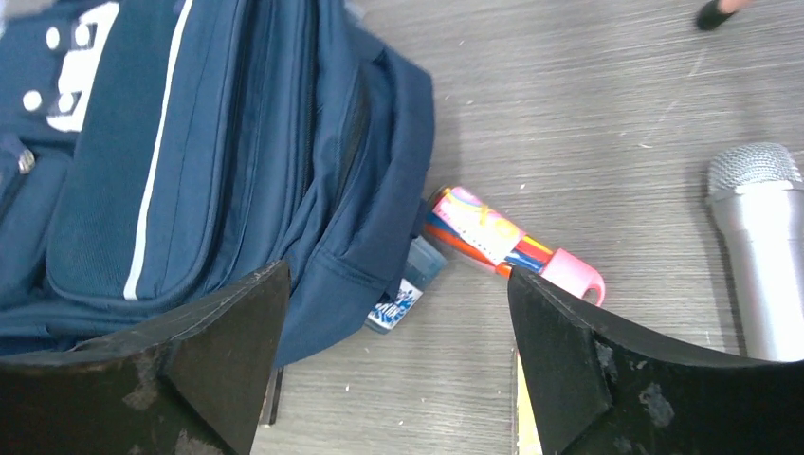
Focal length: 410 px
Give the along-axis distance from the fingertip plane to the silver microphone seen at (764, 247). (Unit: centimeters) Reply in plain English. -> 6.6 cm more.
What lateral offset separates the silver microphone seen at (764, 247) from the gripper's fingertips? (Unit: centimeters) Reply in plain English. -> Probably 22.1 cm right.
